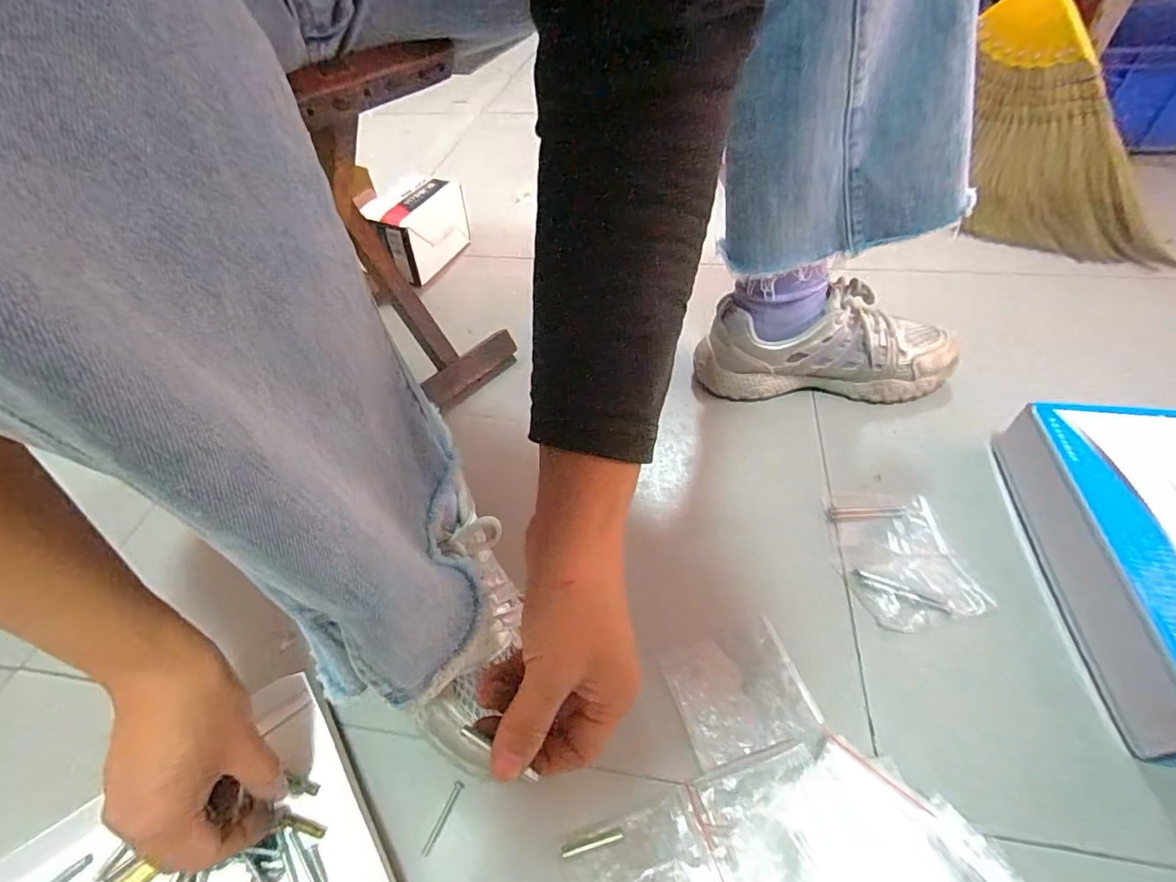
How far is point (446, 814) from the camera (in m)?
0.310
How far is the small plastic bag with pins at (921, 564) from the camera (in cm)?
40.6
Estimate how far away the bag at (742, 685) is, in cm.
34.3
